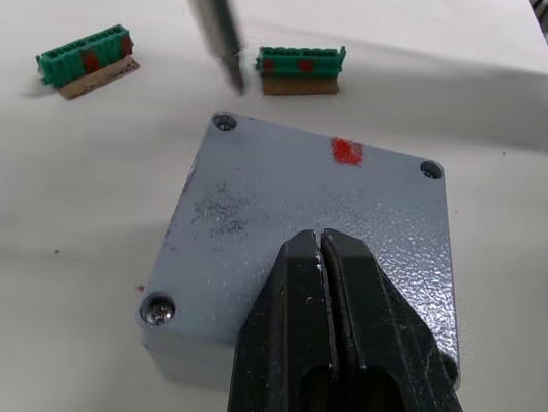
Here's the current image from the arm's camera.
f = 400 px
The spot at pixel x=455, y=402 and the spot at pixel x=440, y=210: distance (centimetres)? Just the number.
7.1
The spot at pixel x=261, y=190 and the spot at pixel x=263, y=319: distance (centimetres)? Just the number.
4.5
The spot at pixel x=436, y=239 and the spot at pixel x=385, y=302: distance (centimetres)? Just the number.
5.0
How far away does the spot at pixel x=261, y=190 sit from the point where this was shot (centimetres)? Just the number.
11.1
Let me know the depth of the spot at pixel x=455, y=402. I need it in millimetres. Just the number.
55
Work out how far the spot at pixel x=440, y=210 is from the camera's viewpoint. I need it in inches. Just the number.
4.6
